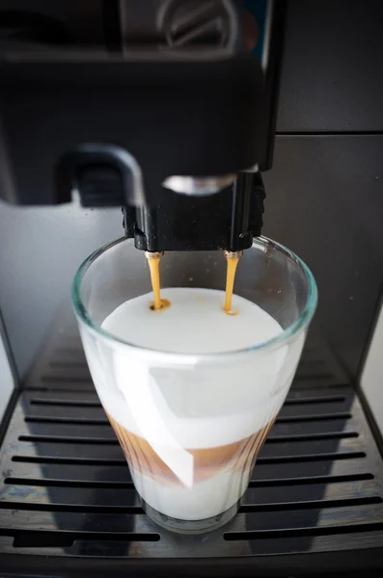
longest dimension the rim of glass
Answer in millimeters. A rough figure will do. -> 90 mm
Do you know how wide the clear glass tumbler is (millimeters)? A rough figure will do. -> 78 mm
